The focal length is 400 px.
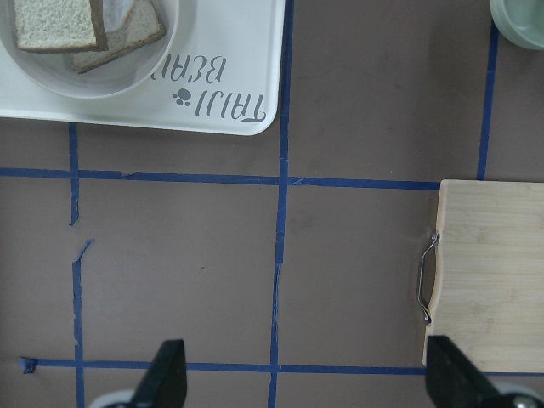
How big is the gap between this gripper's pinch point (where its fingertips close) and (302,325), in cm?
34.4

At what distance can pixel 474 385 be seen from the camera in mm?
111

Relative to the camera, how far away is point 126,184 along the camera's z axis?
1.508 feet

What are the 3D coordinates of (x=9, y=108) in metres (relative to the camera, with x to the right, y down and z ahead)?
(-0.298, -0.108, 0.444)

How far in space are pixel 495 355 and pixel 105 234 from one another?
19.49 inches

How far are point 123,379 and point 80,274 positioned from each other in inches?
5.66

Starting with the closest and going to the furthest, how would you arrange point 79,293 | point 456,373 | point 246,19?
point 456,373 < point 246,19 < point 79,293

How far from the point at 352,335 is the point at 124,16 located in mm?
451

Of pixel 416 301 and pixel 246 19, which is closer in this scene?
pixel 246 19

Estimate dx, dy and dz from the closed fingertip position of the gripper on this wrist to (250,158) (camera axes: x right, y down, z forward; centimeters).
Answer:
(-3.9, -11.1, 30.1)

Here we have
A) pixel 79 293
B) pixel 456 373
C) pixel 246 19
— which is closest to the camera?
pixel 456 373

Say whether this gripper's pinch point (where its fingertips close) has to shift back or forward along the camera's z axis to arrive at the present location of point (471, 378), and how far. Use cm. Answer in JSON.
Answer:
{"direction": "back", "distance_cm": 4.6}

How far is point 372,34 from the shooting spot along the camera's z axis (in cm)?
44.6

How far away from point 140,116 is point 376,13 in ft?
0.954

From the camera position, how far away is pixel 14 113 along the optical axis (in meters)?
0.441

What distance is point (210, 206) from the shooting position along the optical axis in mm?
467

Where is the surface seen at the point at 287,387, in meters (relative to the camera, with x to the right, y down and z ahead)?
(0.018, 0.233, 0.502)

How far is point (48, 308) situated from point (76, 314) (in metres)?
0.033

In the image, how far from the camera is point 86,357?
48.8 cm

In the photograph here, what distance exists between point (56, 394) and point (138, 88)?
0.393 m

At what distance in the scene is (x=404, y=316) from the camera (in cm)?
49.2

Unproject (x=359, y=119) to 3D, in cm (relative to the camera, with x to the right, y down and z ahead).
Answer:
(9.9, -9.8, 45.8)

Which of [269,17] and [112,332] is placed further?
[112,332]

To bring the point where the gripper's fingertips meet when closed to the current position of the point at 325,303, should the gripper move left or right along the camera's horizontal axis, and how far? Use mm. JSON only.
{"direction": "right", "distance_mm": 52}

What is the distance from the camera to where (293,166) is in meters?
0.464

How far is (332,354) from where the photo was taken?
1.631 feet

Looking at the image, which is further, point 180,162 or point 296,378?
point 296,378
